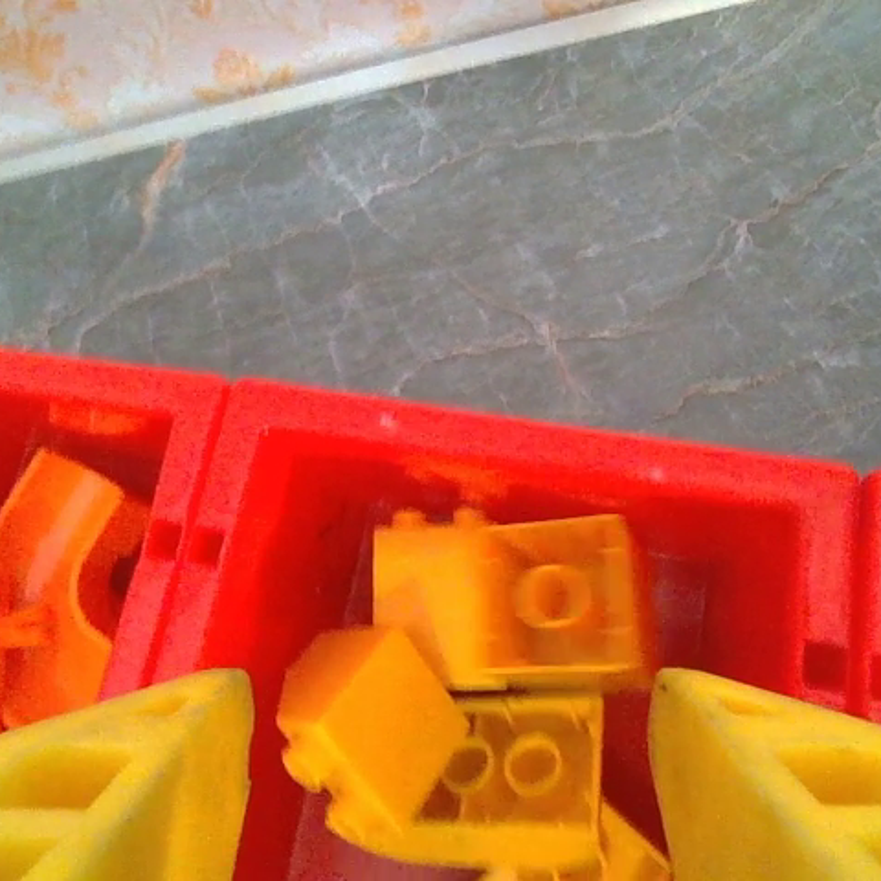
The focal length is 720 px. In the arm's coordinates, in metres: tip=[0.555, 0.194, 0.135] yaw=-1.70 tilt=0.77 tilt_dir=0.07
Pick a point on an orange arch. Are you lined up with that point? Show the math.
Orange arch: pixel (66, 551)
Going straight down, the gripper lands at: (515, 683)
Offset right in the picture ≈ -0.121 m
Offset up in the picture ≈ 0.034 m
Picture right, in the arm's axes = (cos(yaw), sin(yaw)) = (cos(-1.70), sin(-1.70)) = (-0.129, -0.992)
Picture up, in the arm's axes = (-sin(yaw), cos(yaw)) = (0.992, -0.129)
Move = offset right * picture right + offset up * picture up = -0.121 * (-0.129, -0.992) + 0.034 * (0.992, -0.129) = (0.049, 0.116) m
Target = tip + move = (0.555, 0.194) + (0.049, 0.116) = (0.604, 0.310) m
Length of the move = sqrt(0.049^2 + 0.116^2) = 0.126 m
Lined up (within 0.02 m)? 0.126 >= 0.02, so no
